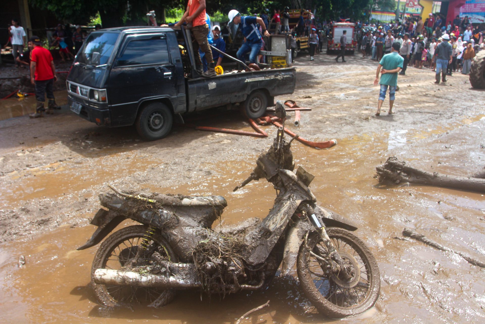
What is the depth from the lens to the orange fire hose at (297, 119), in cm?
850.8
